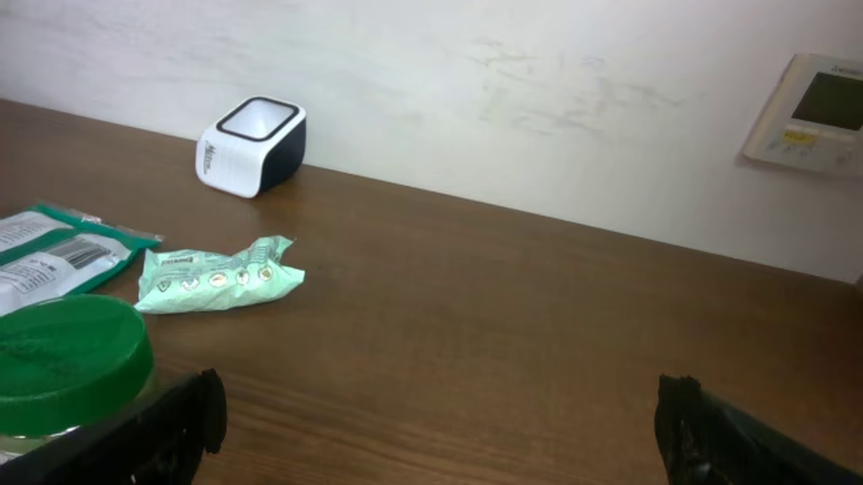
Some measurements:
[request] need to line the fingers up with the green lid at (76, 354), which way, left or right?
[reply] left
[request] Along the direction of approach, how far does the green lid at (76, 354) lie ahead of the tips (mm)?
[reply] 80 millimetres
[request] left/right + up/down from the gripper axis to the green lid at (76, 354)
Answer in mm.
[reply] 156 millimetres to the left / 54 millimetres down
